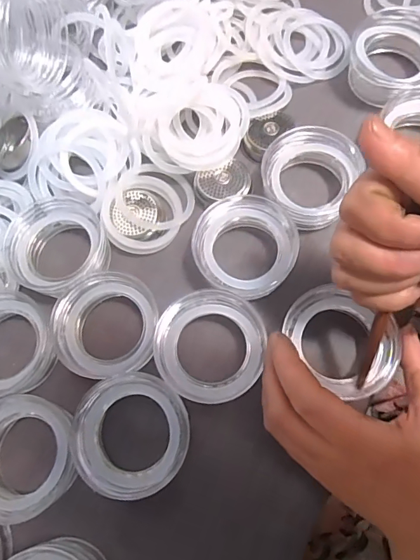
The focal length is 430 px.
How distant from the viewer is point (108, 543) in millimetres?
267

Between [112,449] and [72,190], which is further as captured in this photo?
[72,190]

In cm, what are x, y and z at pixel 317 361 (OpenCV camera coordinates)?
(7.1, 5.4, 28.3)

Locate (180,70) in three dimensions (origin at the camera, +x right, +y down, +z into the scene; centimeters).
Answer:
(-2.3, -16.3, 33.6)

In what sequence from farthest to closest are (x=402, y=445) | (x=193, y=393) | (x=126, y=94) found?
1. (x=126, y=94)
2. (x=193, y=393)
3. (x=402, y=445)

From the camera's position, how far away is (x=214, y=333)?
29.5 centimetres

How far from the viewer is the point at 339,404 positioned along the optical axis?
0.213 meters

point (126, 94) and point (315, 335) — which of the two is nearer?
point (315, 335)

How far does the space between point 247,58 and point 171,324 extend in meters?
0.231

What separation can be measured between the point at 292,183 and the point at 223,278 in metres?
0.098

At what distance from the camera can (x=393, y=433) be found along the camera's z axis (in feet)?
0.697

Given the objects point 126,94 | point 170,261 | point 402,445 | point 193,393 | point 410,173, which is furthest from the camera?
point 126,94

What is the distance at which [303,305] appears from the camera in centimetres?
27.3

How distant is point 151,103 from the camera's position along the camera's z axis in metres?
0.336

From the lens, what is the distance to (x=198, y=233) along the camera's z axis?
11.57 inches

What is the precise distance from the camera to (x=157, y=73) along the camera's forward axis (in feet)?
1.103

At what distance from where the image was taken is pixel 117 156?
32.8 centimetres

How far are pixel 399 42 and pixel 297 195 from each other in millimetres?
152

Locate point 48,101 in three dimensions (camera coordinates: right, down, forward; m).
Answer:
(-0.123, -0.136, 0.328)

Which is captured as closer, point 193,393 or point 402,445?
point 402,445

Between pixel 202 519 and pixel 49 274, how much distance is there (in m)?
0.198

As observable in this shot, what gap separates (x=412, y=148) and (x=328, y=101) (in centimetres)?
20.6

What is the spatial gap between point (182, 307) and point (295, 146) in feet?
0.460
